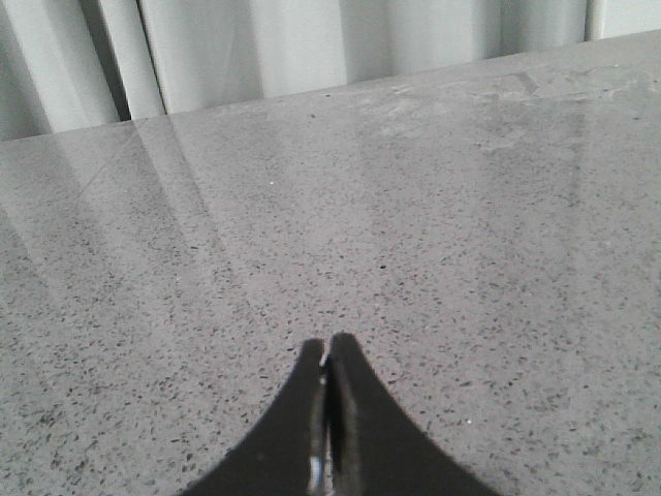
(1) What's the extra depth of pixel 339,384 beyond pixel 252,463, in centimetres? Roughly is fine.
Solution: 2 cm.
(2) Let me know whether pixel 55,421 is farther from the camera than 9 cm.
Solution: yes
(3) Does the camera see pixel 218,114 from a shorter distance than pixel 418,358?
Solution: no
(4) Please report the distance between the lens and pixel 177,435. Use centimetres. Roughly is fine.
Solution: 20 cm.
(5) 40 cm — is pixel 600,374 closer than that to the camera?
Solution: yes
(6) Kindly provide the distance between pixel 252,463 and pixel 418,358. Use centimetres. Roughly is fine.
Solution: Roughly 15 cm.
